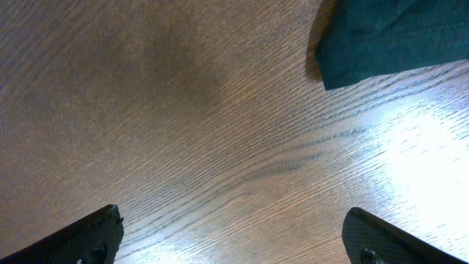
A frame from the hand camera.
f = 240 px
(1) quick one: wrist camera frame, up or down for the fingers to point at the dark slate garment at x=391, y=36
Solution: up
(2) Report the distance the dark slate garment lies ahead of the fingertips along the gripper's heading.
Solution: 8 centimeters
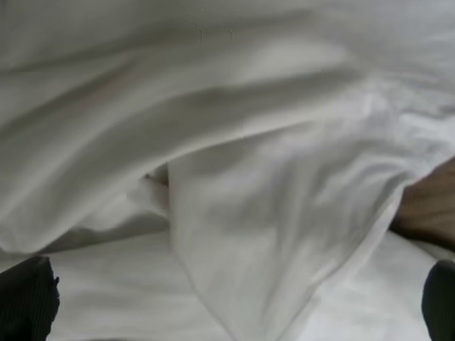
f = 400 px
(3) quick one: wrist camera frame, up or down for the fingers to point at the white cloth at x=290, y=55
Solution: up
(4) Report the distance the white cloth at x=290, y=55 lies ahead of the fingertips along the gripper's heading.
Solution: 13 centimeters
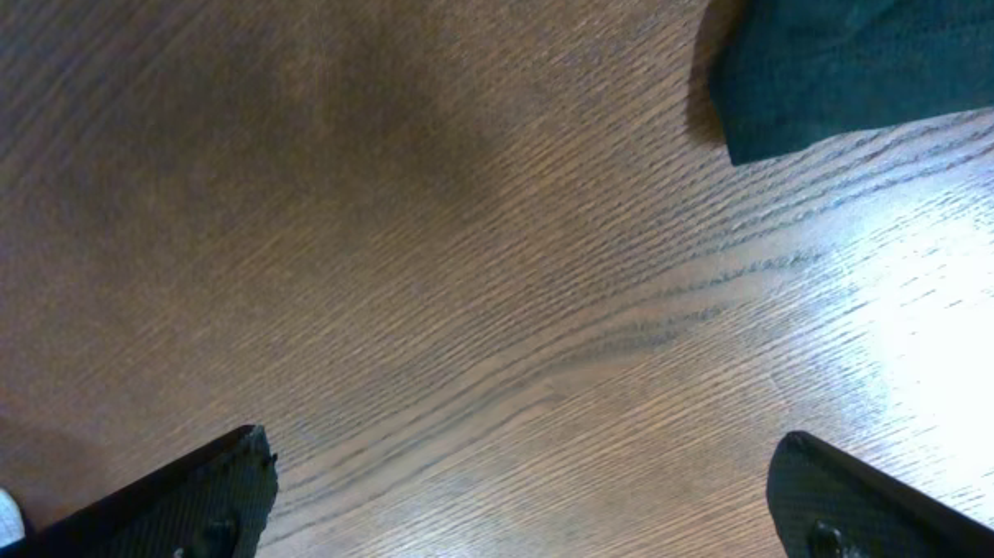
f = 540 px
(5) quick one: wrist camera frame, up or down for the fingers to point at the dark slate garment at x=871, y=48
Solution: up
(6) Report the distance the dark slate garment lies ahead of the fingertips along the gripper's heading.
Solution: 8 centimeters
